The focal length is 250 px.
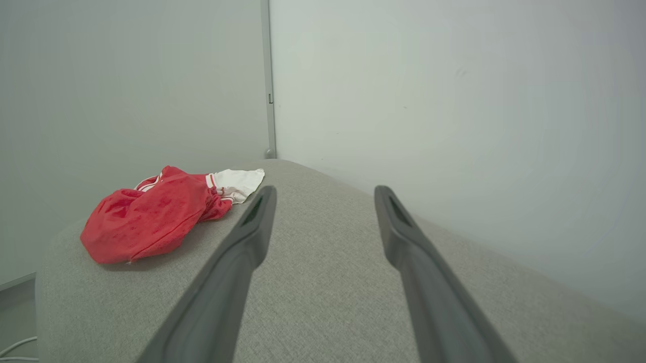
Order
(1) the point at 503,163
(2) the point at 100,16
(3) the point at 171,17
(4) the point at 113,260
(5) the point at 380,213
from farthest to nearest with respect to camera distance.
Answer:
(3) the point at 171,17 > (2) the point at 100,16 > (1) the point at 503,163 > (4) the point at 113,260 > (5) the point at 380,213

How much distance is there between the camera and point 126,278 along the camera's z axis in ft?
0.99

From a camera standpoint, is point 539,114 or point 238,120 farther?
point 238,120

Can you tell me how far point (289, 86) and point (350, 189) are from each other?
20.09 inches

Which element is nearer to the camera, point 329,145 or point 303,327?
point 303,327

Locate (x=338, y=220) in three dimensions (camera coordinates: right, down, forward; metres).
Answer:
(0.029, 0.072, 0.423)

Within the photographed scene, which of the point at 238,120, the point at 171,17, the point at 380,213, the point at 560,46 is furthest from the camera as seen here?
the point at 238,120

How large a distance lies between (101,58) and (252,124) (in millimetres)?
467

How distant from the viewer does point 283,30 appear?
32.68 inches

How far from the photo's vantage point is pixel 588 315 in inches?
11.03

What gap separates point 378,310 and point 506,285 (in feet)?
0.62

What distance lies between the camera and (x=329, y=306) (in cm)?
27.2

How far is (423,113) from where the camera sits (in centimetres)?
57.6

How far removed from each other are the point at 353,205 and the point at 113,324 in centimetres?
37.7

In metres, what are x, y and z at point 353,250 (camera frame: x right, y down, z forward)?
(0.045, 0.104, 0.354)

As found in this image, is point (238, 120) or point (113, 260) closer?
point (113, 260)

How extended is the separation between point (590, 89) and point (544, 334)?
38.8 centimetres

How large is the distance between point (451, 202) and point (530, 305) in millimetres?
315

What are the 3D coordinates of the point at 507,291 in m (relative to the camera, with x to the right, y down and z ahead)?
(0.240, 0.146, 0.308)

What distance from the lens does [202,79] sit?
0.77m

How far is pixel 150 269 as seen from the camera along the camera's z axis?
0.31m

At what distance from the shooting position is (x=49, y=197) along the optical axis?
61.1cm

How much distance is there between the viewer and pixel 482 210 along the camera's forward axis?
0.54 m
